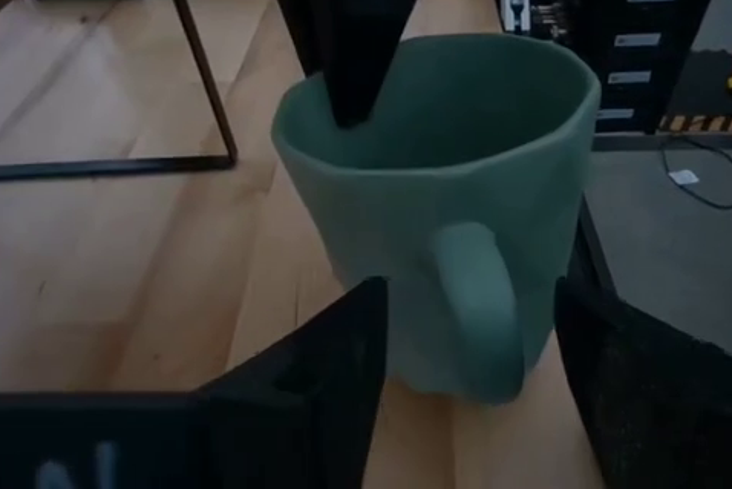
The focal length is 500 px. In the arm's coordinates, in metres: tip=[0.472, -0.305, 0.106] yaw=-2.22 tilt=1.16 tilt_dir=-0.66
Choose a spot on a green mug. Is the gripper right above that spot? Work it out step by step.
Green mug: at (441, 187)
Going straight down, the gripper lands at: (479, 304)
Error right in the image: about -0.009 m
Error up in the image: about 0.010 m
Image right, in the arm's axes = (cos(yaw), sin(yaw)) = (cos(-2.22), sin(-2.22)) = (-0.605, -0.797)
Image up, in the arm's axes = (-sin(yaw), cos(yaw)) = (0.797, -0.605)
Move = error right * image right + error up * image up = -0.009 * (-0.605, -0.797) + 0.010 * (0.797, -0.605) = (0.013, 0.001) m
Target = tip + move = (0.472, -0.305) + (0.013, 0.001) = (0.485, -0.304) m
Length of the move = sqrt(0.013^2 + 0.001^2) = 0.013 m
Lined up (within 0.02 m)? 0.013 < 0.02, so yes
